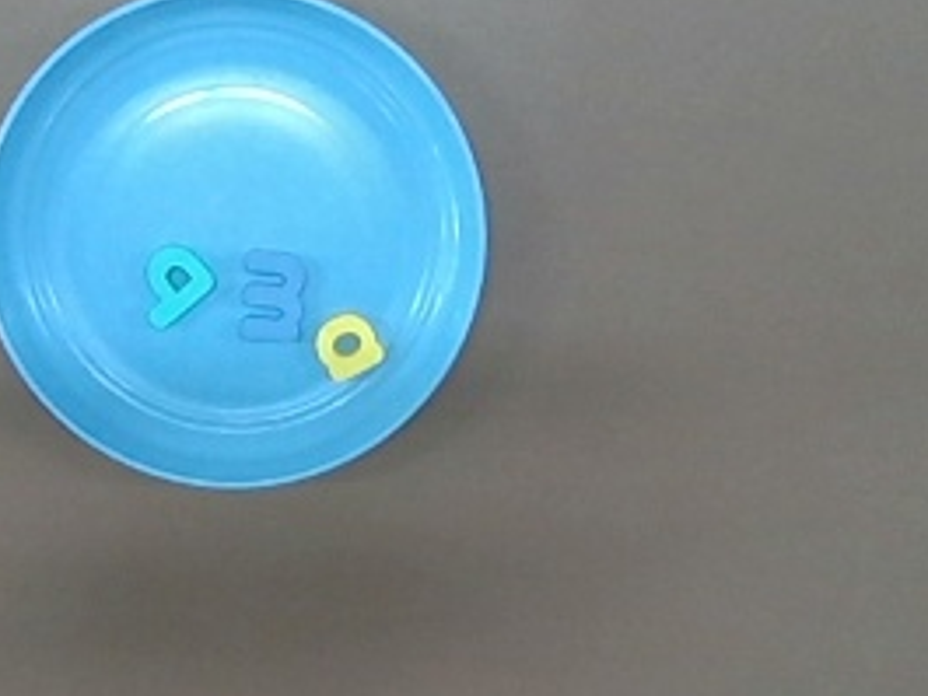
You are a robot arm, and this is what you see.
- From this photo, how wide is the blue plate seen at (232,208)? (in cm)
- around 19.6 centimeters
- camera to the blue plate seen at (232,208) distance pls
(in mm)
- around 545 millimeters
